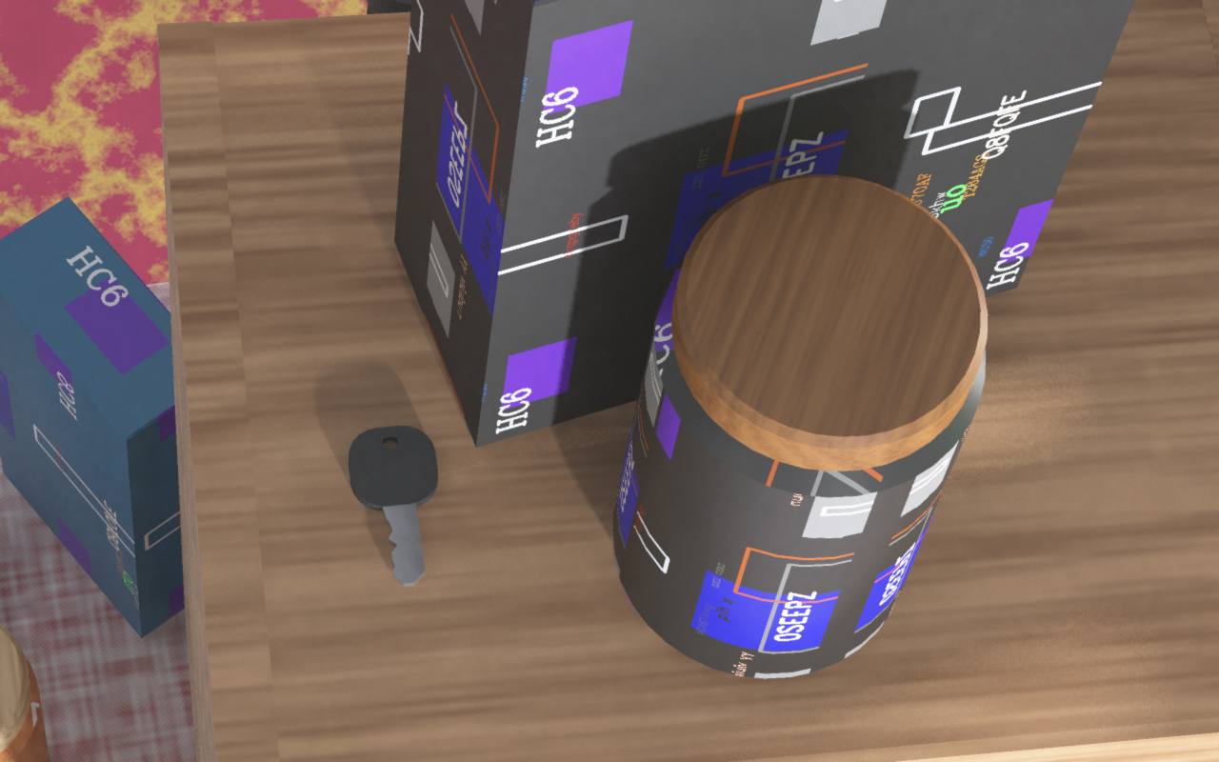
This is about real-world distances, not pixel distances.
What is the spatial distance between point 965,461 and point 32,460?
0.47 metres

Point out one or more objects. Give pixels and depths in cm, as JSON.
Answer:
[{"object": "jar", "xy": [797, 423], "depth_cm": 72.4}]

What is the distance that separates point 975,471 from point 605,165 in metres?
0.17

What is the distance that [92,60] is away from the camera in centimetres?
229.1

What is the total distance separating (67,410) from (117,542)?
2.79 inches

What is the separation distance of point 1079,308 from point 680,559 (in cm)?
16.4

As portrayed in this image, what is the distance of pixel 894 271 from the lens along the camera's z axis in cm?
74.4

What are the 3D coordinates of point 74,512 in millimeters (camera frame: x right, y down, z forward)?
(-198, 49, 1228)

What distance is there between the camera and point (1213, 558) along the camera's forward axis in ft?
2.84

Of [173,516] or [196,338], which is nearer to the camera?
[196,338]

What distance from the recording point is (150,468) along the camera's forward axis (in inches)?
44.97

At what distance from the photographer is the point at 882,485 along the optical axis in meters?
0.74

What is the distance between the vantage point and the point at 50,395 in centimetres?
115.7

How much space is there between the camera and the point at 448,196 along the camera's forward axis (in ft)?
2.65

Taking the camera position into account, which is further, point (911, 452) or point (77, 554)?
point (77, 554)

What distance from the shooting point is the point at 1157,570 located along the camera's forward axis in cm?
86.2

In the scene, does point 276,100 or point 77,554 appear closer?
point 276,100

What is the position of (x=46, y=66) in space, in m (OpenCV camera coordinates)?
(-0.388, -0.217, 2.285)
